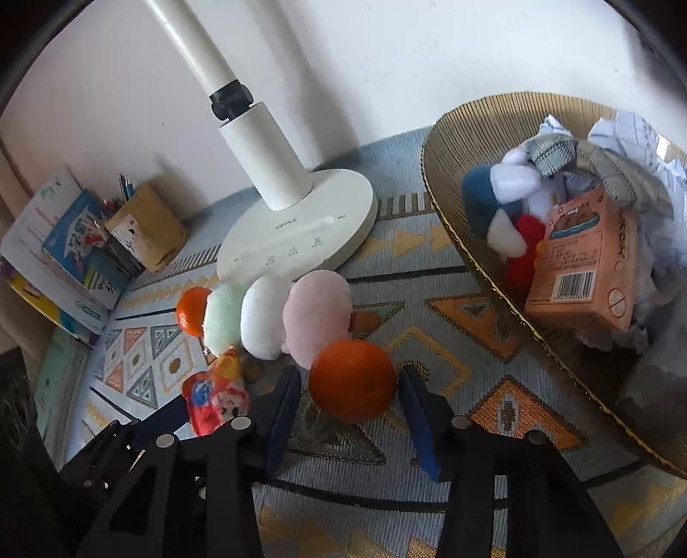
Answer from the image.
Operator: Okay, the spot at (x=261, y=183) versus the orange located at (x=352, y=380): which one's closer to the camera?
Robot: orange located at (x=352, y=380)
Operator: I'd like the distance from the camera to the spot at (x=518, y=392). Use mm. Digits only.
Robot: 94
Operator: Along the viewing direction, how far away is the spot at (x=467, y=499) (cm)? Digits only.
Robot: 4
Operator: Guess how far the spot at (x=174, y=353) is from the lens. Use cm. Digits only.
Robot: 21
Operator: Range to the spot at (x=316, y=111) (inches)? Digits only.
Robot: 9
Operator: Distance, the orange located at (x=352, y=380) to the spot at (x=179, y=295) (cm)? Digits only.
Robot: 26
